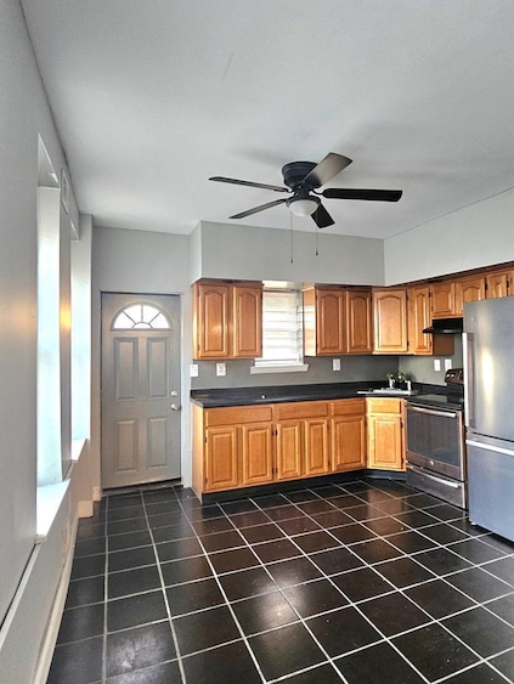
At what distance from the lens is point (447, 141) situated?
263cm

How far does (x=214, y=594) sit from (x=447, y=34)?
3.06 metres

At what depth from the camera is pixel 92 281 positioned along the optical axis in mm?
4646

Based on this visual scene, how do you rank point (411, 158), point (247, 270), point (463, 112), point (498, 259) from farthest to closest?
point (247, 270) > point (498, 259) > point (411, 158) > point (463, 112)

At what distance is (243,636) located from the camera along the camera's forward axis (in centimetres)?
234

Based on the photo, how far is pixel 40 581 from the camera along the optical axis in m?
2.06

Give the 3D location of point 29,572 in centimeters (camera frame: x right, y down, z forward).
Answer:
(-82, 85, 180)

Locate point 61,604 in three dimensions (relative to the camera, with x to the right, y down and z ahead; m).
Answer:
(-1.07, 1.46, 2.71)

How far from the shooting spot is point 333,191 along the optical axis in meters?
2.85

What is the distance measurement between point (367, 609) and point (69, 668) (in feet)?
4.84

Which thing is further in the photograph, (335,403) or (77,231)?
(335,403)

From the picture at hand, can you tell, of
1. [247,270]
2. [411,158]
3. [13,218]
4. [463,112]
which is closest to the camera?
[13,218]

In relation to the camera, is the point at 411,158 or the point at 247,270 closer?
the point at 411,158

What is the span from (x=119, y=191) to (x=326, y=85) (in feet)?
6.94

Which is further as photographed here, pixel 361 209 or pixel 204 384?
pixel 204 384

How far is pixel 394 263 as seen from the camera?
497 centimetres

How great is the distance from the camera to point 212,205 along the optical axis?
13.1 ft

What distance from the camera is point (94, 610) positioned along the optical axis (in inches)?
106

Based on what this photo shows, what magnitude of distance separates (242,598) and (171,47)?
282cm

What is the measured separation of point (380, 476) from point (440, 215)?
286cm

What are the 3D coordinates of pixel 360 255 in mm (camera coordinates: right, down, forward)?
(1199, -993, 5043)

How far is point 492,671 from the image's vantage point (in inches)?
76.5

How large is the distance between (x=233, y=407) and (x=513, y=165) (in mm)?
3135
